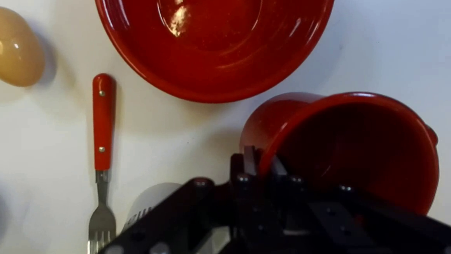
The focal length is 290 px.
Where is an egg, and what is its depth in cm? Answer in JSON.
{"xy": [7, 46], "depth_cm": 21.5}
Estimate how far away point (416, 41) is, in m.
0.26
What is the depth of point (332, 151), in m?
0.21
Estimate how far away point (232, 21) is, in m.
0.24
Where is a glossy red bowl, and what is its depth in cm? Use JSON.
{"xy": [214, 45], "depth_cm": 24.7}
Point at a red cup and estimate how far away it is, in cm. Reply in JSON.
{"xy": [350, 139], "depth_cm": 19.6}
